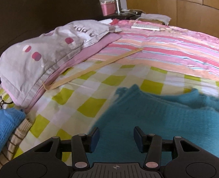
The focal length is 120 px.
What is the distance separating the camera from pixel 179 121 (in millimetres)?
169

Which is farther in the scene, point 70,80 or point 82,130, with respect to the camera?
point 70,80

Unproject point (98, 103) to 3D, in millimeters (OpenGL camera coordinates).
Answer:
(-25, -34, -279)

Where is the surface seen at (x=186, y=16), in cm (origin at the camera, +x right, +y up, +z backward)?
(114.1, 116.7, -133.2)

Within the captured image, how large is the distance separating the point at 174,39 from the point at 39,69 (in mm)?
659

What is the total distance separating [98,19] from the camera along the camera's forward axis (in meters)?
1.09

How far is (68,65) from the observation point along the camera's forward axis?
0.45 meters

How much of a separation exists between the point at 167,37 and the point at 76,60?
0.52 metres

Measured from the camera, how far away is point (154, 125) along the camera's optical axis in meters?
0.18

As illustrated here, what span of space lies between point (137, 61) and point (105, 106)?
0.24 meters

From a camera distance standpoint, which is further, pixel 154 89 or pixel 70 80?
pixel 70 80

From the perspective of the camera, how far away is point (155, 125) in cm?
17.6

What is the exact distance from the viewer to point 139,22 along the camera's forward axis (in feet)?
3.01

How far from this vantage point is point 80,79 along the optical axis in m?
0.38

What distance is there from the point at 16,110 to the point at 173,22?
6.912 feet

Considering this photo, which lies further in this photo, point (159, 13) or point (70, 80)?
point (159, 13)

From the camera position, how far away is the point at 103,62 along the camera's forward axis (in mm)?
460

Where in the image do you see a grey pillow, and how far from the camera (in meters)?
(40, 53), 0.369 meters
